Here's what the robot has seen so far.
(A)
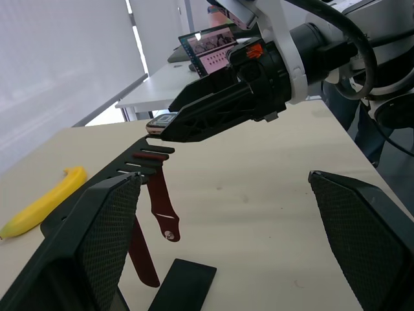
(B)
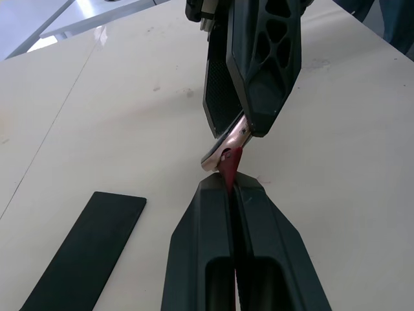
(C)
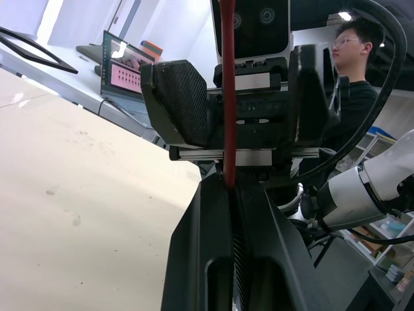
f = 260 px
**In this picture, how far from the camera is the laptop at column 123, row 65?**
Approximately 94.3 centimeters.

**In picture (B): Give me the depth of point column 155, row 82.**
35.1 centimeters or so.

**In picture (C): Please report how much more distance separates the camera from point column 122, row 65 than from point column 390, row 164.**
Point column 122, row 65 is farther by 67.9 centimeters.

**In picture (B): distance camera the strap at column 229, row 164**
Around 9.0 centimeters.

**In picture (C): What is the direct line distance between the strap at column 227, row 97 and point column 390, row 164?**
Close to 26.6 centimeters.

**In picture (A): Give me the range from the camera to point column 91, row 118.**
I'd say 117.6 centimeters.

